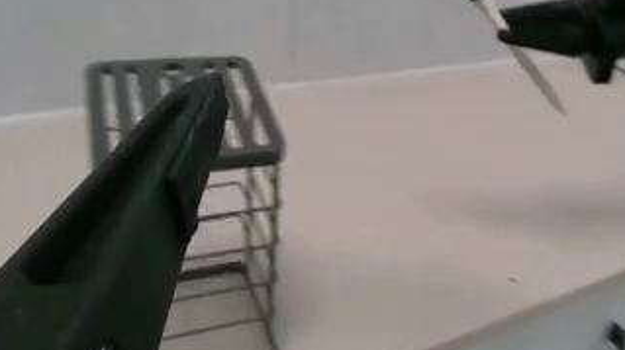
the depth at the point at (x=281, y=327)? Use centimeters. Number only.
57.2
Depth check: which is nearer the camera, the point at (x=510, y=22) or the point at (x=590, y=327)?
point at (x=510, y=22)
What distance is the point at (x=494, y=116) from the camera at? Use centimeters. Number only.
103.1
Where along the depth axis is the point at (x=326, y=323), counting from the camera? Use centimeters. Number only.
57.7
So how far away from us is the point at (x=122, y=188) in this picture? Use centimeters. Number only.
10.4
